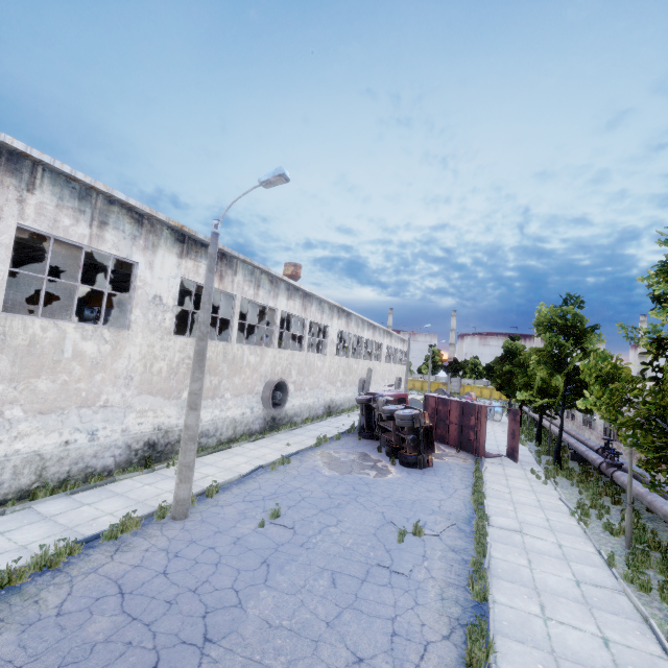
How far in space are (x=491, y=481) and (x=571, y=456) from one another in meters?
9.79

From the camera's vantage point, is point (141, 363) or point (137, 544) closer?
point (137, 544)

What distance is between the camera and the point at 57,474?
10.7 meters

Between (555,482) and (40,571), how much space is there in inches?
757

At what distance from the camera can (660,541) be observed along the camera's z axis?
10.4m

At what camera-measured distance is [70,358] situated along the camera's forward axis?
35.7 ft

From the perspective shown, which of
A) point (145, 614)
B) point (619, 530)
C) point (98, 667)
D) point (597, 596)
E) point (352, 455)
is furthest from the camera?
point (352, 455)

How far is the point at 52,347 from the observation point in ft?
34.2

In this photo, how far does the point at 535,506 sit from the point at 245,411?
1460 centimetres

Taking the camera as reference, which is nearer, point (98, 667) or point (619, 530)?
point (98, 667)

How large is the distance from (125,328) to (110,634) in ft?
31.9

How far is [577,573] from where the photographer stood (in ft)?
28.6

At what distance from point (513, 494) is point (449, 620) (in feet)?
30.8

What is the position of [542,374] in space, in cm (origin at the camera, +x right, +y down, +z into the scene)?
(1245, 240, 1997)

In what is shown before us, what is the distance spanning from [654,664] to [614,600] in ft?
6.10

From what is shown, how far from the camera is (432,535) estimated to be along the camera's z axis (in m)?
9.91

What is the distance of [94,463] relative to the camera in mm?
11750

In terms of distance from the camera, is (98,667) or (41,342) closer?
(98,667)

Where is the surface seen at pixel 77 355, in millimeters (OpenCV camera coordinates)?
(-8499, 710, 11078)

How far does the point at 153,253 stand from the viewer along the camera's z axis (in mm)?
13438

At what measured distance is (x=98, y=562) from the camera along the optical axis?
746cm

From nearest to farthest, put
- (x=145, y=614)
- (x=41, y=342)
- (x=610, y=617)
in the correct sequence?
(x=145, y=614)
(x=610, y=617)
(x=41, y=342)

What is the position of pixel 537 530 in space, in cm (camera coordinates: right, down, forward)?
(666, 646, 1096)
